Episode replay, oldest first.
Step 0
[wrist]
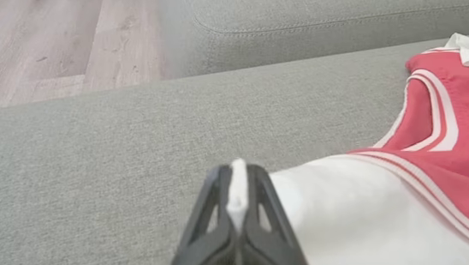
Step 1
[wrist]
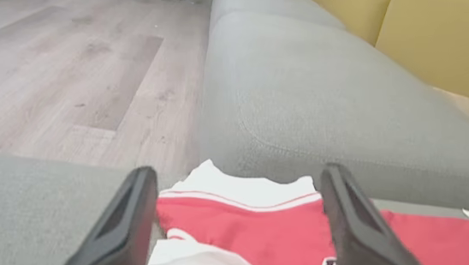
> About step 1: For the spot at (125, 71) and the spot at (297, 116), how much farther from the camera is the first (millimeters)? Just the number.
1061
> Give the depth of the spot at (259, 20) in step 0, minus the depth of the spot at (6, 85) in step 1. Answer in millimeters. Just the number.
-827
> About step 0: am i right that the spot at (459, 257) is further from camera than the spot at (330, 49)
No
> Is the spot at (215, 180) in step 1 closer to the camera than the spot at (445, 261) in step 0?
No
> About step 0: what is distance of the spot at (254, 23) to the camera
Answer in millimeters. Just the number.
572
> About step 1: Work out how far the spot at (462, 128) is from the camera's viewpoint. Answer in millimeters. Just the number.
803
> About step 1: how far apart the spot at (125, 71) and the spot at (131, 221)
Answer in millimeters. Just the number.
1729
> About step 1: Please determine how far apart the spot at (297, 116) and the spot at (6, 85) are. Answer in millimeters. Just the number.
1136
